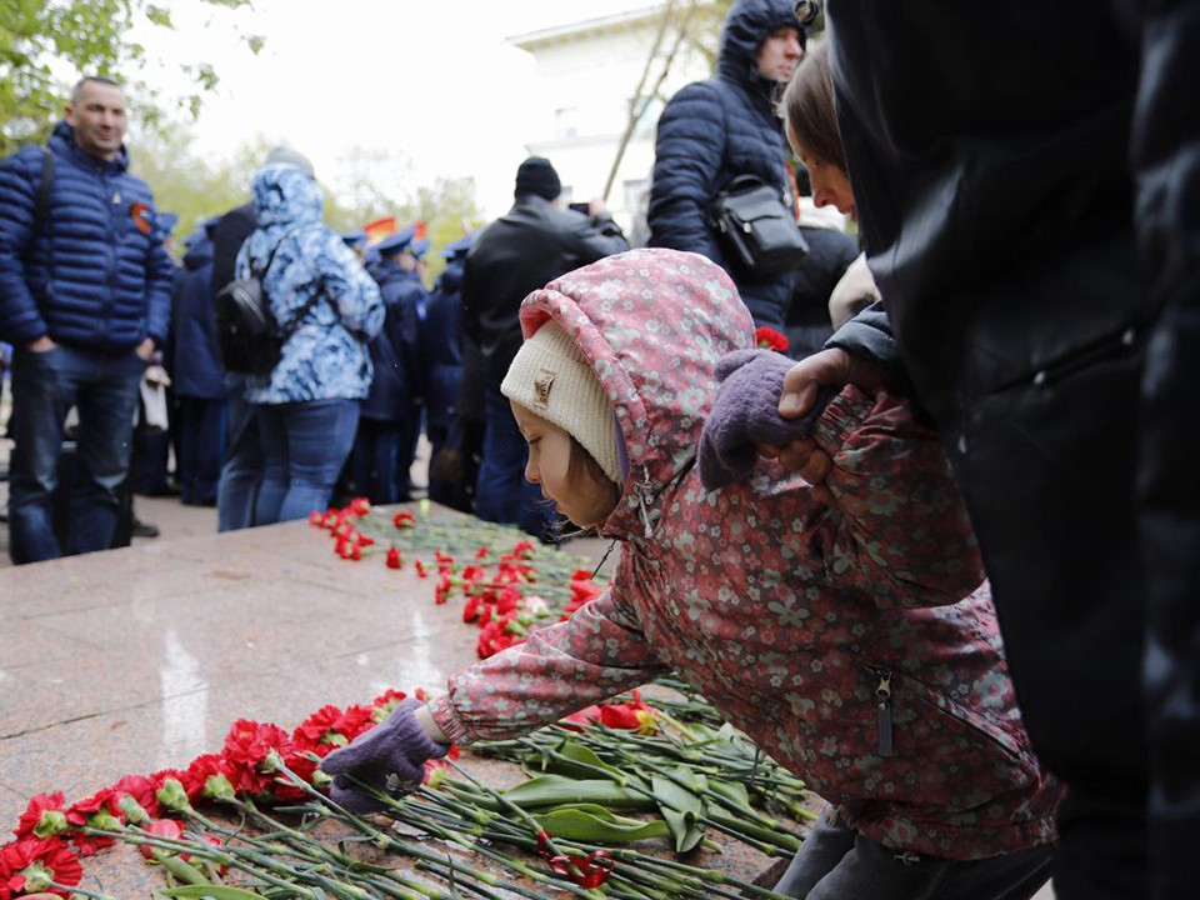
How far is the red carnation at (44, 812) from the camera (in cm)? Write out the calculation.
Edges: (17, 820), (68, 820)
Physical span ≈ 9.0 cm
Apparent span = 68 - 17 = 51 px
Focal length ≈ 1280 px
Depth = focal length × physical span / apparent span = 1280 × 9.0 / 51 = 225.9 cm
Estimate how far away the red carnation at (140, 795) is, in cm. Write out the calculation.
Edges: (137, 774), (137, 824)
Physical span ≈ 9.5 cm
Apparent span = 824 - 774 = 50 px
Depth = focal length × physical span / apparent span = 1280 × 9.5 / 50 = 243.2 cm
